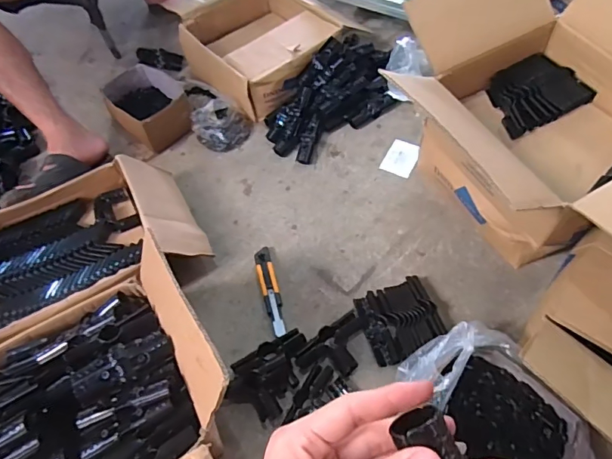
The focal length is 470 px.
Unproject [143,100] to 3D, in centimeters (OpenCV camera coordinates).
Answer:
(-41.6, -33.0, 119.9)

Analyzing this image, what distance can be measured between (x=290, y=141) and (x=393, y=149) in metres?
0.234

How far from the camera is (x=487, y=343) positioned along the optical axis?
69.7 centimetres

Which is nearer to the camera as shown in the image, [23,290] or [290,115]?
[23,290]

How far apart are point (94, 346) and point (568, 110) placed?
2.849ft

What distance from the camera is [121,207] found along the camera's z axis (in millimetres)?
996

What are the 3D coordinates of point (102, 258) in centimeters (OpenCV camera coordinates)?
(-38.2, 5.5, 88.4)

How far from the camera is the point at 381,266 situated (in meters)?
0.904

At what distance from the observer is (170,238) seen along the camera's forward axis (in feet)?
2.725

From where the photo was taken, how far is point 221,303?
0.903 m

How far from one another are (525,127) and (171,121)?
751 millimetres

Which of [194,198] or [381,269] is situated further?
[194,198]

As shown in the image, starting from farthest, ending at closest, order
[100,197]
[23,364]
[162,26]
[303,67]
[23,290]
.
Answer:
[162,26] > [303,67] > [100,197] > [23,290] > [23,364]

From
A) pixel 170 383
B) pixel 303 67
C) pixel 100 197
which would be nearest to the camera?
pixel 170 383

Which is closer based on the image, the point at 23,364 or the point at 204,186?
the point at 23,364

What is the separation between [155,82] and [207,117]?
0.659 feet

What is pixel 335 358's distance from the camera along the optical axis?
2.615 feet

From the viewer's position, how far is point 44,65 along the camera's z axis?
4.124 feet

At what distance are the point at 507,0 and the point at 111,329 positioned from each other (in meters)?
0.848

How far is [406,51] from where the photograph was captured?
1009 millimetres

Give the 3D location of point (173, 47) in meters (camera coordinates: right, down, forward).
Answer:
(-0.380, -0.521, 1.337)

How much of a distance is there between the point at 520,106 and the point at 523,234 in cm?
23.2

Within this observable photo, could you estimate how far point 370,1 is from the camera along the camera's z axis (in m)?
1.209
